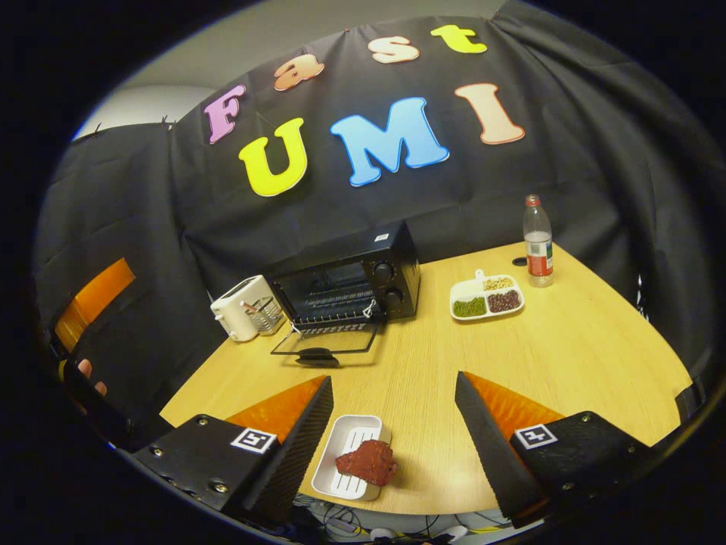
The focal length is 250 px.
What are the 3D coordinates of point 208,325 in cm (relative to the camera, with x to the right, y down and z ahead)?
(-87.5, 32.1, 113.5)

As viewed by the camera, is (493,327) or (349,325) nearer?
(493,327)

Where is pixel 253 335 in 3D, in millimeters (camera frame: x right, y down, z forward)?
(-353, 223, 699)

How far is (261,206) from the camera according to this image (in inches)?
34.64

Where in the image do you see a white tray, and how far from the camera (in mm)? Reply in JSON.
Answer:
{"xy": [343, 446], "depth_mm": 248}

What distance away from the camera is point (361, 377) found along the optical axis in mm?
394

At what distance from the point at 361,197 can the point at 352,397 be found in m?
0.65

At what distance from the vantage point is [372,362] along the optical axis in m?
0.42

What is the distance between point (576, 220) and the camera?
0.55 meters

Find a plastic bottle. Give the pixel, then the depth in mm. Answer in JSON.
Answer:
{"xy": [538, 242], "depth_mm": 367}

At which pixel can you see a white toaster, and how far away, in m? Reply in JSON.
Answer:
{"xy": [237, 306], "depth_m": 0.671}

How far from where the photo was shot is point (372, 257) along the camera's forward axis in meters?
0.47

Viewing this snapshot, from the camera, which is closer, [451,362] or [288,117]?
[451,362]

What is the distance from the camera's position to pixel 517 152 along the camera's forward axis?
1.795 ft

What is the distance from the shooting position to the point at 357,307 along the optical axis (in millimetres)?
573

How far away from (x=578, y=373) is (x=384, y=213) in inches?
27.55

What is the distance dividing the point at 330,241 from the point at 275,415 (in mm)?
773

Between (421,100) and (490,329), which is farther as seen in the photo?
(421,100)

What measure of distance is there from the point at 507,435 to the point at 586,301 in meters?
0.43

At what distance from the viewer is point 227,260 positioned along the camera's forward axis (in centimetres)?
102.7

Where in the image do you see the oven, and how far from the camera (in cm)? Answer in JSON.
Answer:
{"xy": [351, 288], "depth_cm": 67.5}
